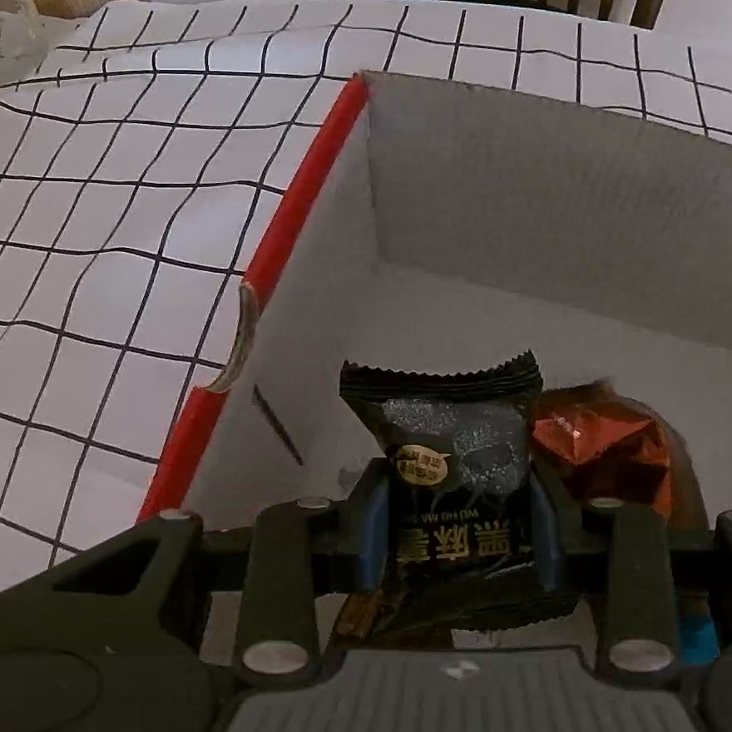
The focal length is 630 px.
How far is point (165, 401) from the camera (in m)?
0.235
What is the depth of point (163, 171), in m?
0.293
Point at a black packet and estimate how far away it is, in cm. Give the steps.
Location: (454, 437)
Edge pixels: (440, 375), (452, 571)
Size in the image = sqrt((452 - 440)**2 + (571 - 375)**2) = 196 px
Physical size ~ 4.3 cm
Depth = focal length * physical size / size in the image = 630 * 4.3 / 196 = 13.8 cm
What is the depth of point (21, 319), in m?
0.249
